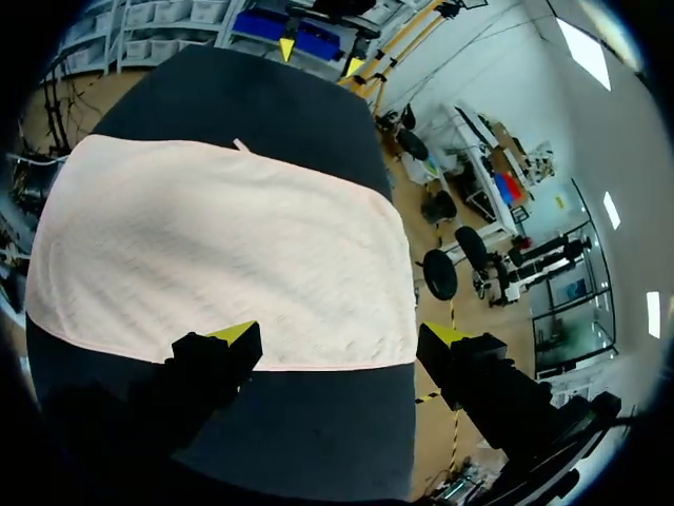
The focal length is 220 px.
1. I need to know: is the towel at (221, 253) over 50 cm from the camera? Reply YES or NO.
NO
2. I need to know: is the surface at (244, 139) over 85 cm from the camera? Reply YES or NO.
NO
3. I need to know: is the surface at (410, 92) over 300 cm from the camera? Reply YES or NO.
NO
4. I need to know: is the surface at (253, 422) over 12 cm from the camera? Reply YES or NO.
YES
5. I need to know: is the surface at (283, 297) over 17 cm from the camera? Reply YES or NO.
YES
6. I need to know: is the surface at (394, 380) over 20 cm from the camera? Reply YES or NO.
YES
